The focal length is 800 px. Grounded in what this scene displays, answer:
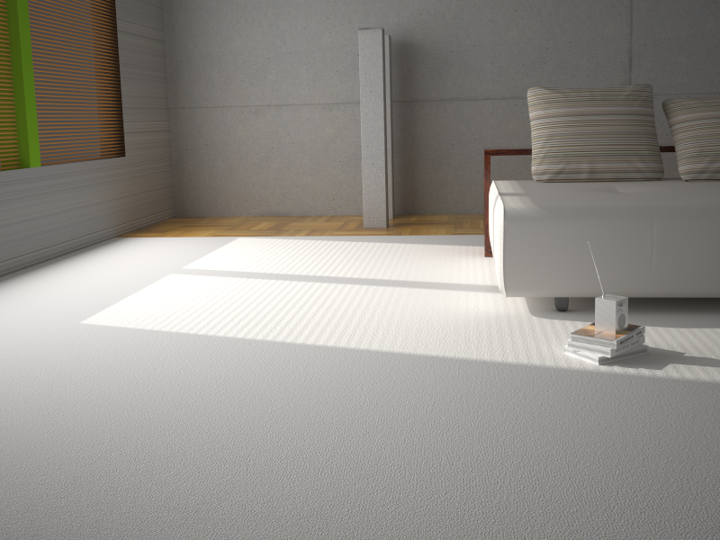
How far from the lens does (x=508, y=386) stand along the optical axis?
9.17ft

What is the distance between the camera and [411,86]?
24.6 ft

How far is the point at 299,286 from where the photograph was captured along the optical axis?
14.9ft

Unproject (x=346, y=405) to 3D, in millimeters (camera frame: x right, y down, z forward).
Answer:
(-46, 446, 2659)

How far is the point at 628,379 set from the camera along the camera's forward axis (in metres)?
2.83

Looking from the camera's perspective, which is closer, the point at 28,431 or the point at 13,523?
the point at 13,523

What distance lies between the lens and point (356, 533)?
1853mm

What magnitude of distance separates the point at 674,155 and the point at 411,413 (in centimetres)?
569

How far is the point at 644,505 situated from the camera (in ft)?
6.36

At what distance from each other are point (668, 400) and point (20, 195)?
431 cm

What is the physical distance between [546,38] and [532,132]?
265 cm

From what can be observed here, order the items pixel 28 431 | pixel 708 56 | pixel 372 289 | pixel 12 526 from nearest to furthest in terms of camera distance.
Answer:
1. pixel 12 526
2. pixel 28 431
3. pixel 372 289
4. pixel 708 56

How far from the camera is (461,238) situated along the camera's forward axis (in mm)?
6130

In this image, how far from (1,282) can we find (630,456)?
13.2ft

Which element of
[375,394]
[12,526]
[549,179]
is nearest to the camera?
[12,526]

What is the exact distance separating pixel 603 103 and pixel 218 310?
2.70 m

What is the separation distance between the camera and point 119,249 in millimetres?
6061

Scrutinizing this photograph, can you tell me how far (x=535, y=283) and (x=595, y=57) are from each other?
4.29 metres

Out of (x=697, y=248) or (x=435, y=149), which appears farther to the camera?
(x=435, y=149)

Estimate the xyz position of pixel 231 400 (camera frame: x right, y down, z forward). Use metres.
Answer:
(-0.44, 0.44, 2.74)

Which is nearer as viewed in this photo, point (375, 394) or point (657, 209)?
point (375, 394)

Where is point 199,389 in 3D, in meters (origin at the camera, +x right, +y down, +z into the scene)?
(-0.57, 0.42, 2.86)

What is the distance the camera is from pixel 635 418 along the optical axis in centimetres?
248
